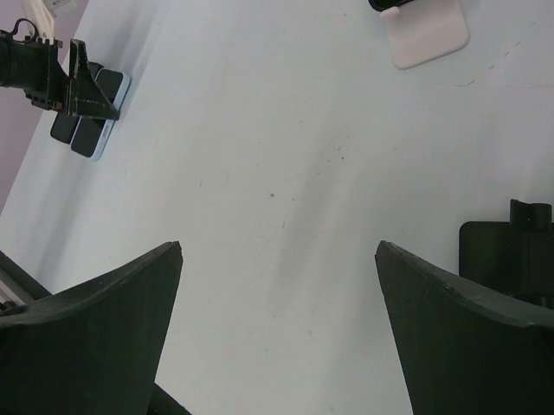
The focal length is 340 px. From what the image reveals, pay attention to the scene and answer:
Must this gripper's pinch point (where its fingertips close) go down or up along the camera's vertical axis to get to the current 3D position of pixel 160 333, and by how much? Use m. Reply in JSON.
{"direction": "down", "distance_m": 0.028}

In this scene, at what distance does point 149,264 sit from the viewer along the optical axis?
0.373 feet

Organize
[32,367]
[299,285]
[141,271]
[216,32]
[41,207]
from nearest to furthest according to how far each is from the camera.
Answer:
[32,367] < [141,271] < [299,285] < [216,32] < [41,207]

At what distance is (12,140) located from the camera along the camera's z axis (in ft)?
2.21

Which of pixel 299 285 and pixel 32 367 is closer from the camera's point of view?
pixel 32 367

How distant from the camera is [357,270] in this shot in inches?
12.05

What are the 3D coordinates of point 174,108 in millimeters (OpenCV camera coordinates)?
(-150, -144, 475)

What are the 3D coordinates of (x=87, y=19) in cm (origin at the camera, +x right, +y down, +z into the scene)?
(-38.0, -37.6, 65.8)

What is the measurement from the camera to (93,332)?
8.1 cm

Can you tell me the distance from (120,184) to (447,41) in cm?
44.7

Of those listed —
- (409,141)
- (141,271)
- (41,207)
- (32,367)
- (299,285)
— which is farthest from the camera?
(41,207)

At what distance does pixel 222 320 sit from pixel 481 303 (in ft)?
1.05

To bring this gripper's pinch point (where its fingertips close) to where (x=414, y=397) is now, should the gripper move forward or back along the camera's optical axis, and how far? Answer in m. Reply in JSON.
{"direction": "back", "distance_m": 0.040}

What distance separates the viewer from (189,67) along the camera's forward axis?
0.48 m

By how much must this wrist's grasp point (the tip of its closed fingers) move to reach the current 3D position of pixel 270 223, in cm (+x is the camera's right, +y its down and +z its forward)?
(-1.0, -0.3, 21.1)

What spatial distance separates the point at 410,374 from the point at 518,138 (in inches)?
9.54

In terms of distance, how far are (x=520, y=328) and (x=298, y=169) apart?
307mm

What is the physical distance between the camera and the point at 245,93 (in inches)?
16.44

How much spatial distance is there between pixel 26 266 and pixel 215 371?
432mm

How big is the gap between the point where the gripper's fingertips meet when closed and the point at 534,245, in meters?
0.15

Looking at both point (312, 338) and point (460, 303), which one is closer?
point (460, 303)

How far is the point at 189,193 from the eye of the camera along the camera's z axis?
0.43 metres

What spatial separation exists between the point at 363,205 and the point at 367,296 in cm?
8.3

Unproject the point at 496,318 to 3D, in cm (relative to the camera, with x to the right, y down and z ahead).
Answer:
(4.3, 2.2, 6.7)

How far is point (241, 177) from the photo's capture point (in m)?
0.39

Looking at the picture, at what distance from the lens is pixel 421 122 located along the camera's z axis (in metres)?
0.31

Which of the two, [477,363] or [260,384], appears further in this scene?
[260,384]
